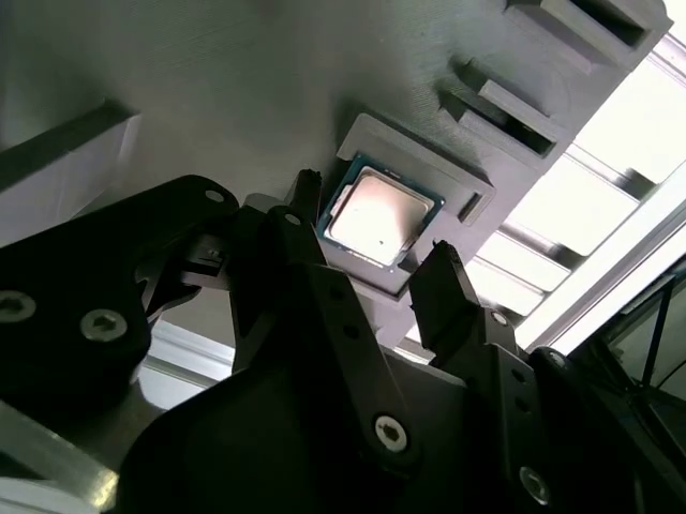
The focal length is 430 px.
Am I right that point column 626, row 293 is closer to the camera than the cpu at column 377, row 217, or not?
No
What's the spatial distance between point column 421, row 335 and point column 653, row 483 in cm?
6.7 centimeters
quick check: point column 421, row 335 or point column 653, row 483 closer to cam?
Point column 653, row 483
